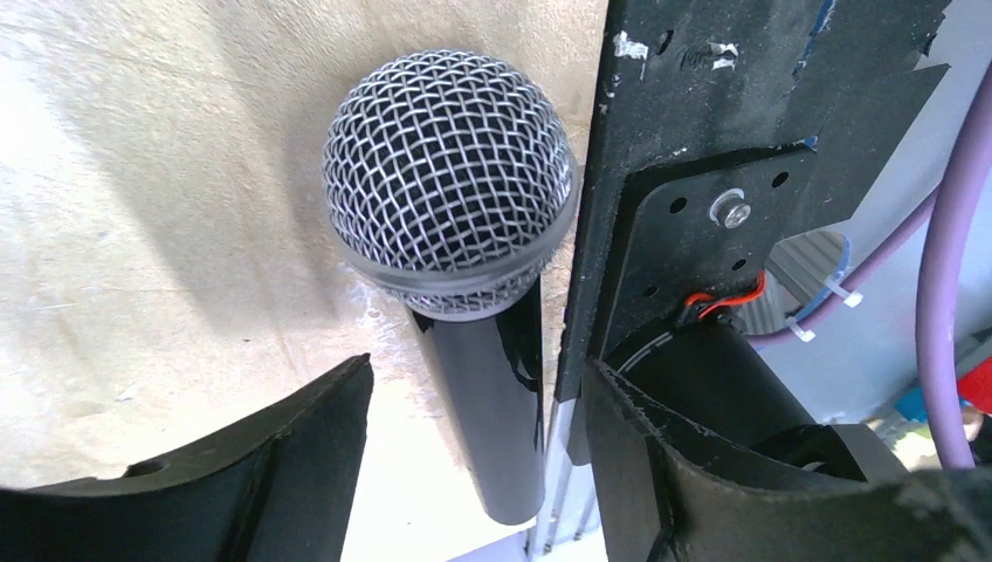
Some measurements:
Question: I want to know the distance between the gripper fingertips and the microphone at column 453, row 170.
Answer: Around 3.0in

